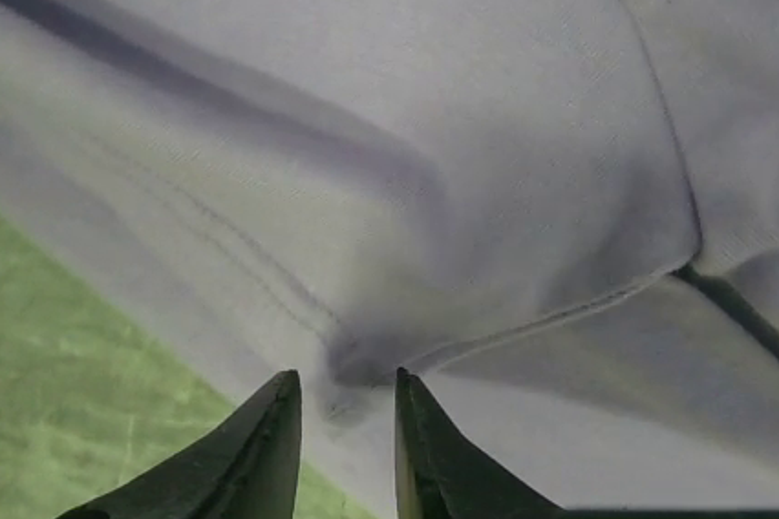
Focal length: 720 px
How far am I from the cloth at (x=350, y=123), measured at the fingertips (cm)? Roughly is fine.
5 cm.

